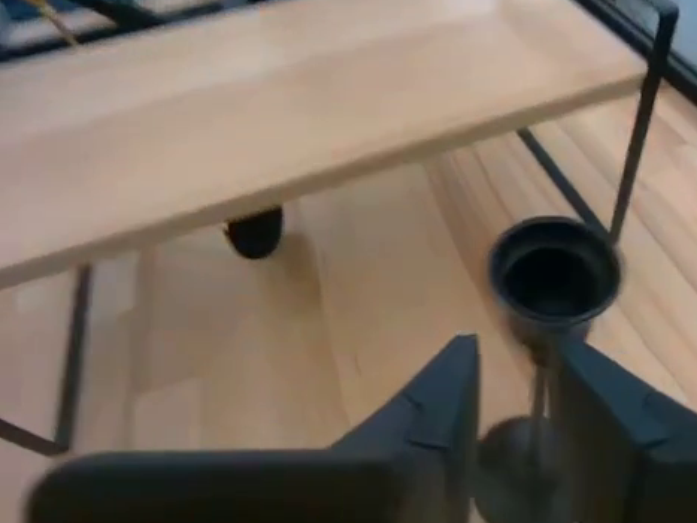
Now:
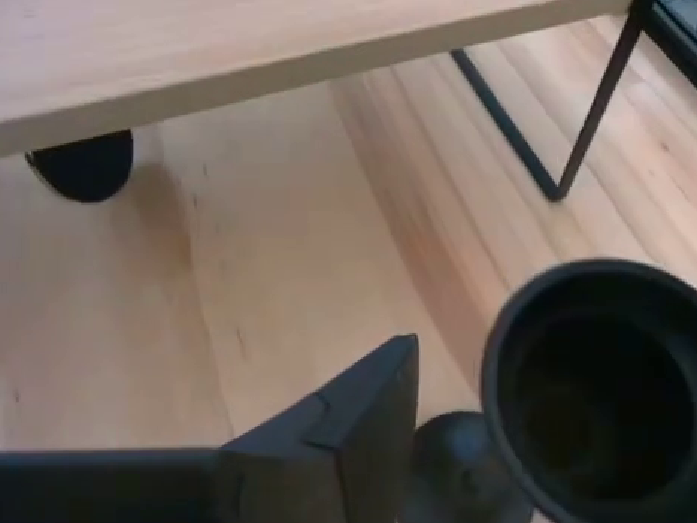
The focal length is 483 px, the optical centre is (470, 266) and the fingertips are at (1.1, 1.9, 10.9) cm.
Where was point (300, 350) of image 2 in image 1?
[399, 369]
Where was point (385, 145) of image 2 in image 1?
[466, 210]
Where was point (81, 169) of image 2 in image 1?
[251, 235]
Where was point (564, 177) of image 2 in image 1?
[614, 224]
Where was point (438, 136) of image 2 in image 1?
[509, 200]
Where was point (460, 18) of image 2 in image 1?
[515, 110]
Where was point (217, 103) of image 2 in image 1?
[337, 183]
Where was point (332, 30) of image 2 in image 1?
[422, 127]
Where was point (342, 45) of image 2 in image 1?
[425, 136]
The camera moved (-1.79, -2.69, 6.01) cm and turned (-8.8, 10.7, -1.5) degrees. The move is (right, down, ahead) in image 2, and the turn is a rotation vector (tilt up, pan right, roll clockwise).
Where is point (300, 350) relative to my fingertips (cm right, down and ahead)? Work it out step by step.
Match in image 1: (399, 369)
Lens distortion: small
Without the rotation = (399, 369) rotated by (8.8, -10.7, 1.5) degrees = (304, 293)
Shift in y = 293 - 350 = -57 px
Pixels from centre = 293 - 266 = 27 px
Depth = (focal length × move down - pixels from centre × move ahead) / shift = (483 × (-2.69) - 27 × 6.01) / (-57) = (-1299.27 - 162.27) / (-57) = -1461.54 / (-57) = 25.6 cm
Right of the camera = (x - centre x) × depth / focal length = (300 - 470) × 25.6 / 483 = -9.0 cm
Down from the camera = (y - centre y) × depth / focal length = (350 - 266) × 25.6 / 483 = 4.5 cm
Offset = (right, down, depth) - fingertips = (-9.0, 4.5, 25.6) - (1.1, 1.9, 10.9) = (-10.1, 2.6, 14.7) cm
Between the fingers? no
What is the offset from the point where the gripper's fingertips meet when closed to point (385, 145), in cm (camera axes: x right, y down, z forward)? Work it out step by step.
Match in image 1: (466, 210)
Lens distortion: small, but there's too little parallax to triangulate reliably
Depth ≈ 32.3 cm
Right of the camera = (x - centre x) × depth / focal length = (385 - 470) × 32.3 / 483 = -5.7 cm
Down from the camera = (y - centre y) × depth / focal length = (145 - 266) × 32.3 / 483 = -8.1 cm
Offset = (right, down, depth) - fingertips = (-5.7, -8.1, 32.3) - (1.1, 1.9, 10.9) = (-6.8, -10.0, 21.4) cm
Between the fingers? no
